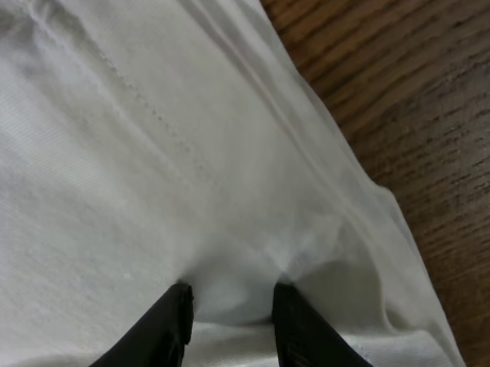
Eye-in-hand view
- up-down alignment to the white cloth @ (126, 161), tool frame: up 3.9cm
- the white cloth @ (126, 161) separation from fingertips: 4.7cm
